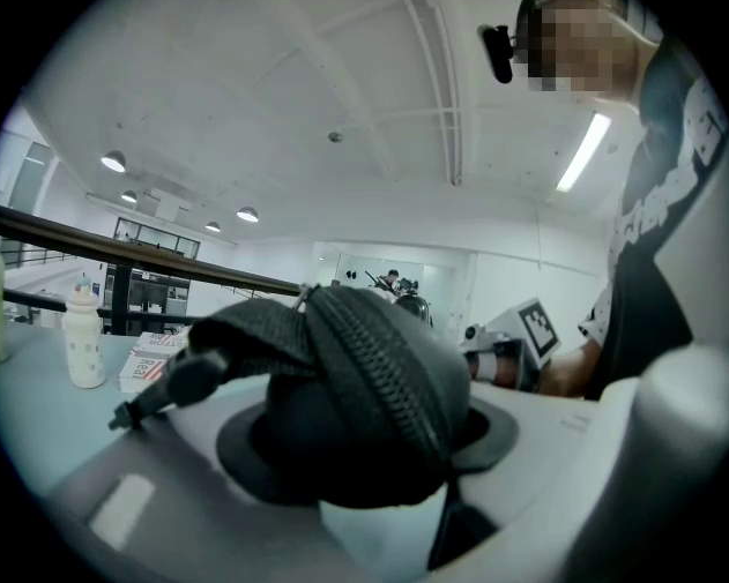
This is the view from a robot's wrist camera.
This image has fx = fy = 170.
Tell me the distance from the viewpoint to the surface at x=382, y=232. Report lengths in feet.
Answer: That's 10.8 feet.
Would you say the surface at x=436, y=219 lies more than 20 feet from where the camera is?
Answer: no
Give the depth of the surface at x=453, y=334 relative to the camera. Report lengths in feet.
Answer: Close to 11.5 feet.
How far does the camera sit from the surface at x=228, y=283 in feet?
Answer: Approximately 2.1 feet.
